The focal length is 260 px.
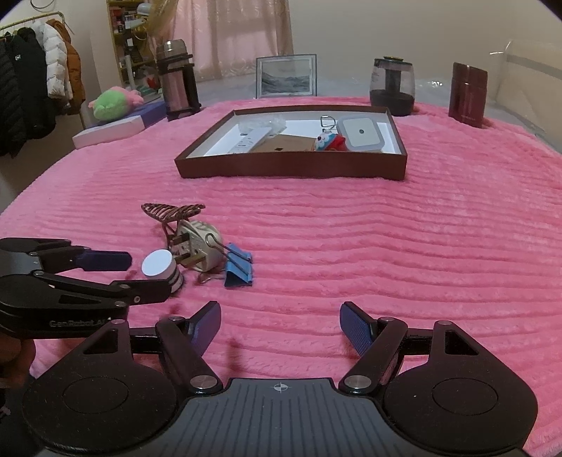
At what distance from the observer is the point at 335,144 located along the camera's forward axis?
0.330 meters

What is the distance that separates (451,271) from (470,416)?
0.204m

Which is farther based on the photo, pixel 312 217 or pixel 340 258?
pixel 312 217

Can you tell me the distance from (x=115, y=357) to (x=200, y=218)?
25.4cm

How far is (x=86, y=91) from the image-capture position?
1313 millimetres

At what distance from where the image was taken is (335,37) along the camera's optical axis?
1030 mm

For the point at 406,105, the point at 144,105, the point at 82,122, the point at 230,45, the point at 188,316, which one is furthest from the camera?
the point at 230,45

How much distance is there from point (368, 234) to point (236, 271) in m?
0.130

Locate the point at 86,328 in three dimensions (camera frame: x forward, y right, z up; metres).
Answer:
(0.108, -0.105, -0.046)

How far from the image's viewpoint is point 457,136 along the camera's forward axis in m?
0.443

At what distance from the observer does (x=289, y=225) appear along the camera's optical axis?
0.274 m

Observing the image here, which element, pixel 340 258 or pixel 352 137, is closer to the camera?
pixel 340 258

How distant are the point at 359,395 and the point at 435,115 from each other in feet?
2.484

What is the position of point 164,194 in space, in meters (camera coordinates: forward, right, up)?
(0.365, -0.176, 0.074)

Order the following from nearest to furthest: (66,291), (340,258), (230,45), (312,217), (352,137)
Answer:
1. (66,291)
2. (340,258)
3. (312,217)
4. (352,137)
5. (230,45)

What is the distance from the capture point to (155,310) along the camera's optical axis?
0.672ft

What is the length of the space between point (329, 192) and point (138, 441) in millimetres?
306

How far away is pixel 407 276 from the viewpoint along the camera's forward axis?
0.670 ft

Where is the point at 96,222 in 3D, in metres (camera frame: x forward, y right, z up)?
(0.332, -0.286, 0.031)

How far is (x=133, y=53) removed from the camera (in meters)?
1.386

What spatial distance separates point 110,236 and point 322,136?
0.319 m

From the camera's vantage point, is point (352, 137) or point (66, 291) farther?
point (352, 137)

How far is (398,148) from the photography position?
1.121 ft
